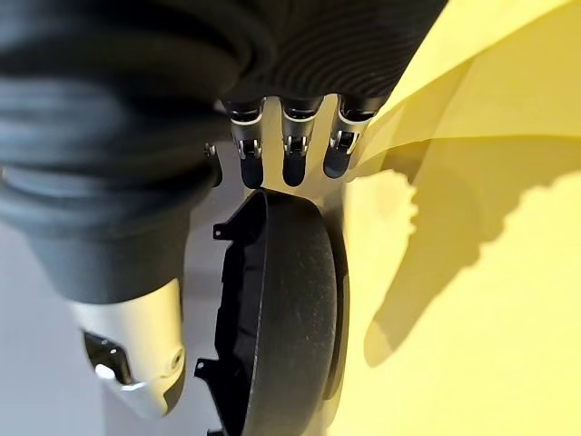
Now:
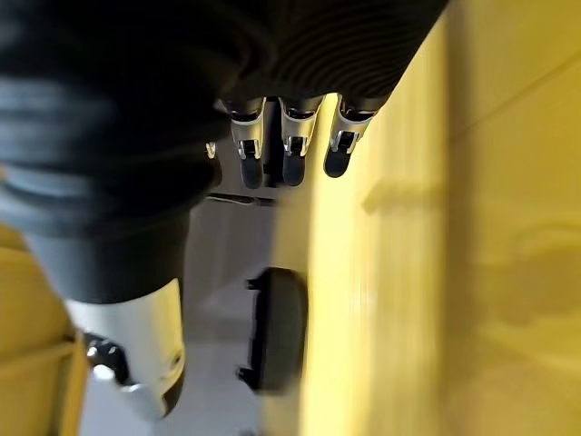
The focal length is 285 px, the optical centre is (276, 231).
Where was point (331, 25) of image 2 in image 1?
on the gripper
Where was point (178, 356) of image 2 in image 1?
on the gripper
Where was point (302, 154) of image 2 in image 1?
on the gripper
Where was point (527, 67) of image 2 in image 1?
out of view
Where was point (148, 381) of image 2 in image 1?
on the gripper
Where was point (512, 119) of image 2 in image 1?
out of view
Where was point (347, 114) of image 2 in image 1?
on the gripper
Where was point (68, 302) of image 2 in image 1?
on the gripper
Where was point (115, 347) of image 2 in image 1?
on the gripper
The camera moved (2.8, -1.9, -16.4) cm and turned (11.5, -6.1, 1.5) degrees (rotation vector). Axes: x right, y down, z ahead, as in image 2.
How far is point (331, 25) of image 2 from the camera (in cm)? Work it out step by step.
Match in image 1: it moves with the camera, so can't triangulate
Depth ≈ 6.3 cm
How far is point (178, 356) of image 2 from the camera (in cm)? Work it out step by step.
Match in image 1: it moves with the camera, so can't triangulate
Depth ≈ 8.5 cm
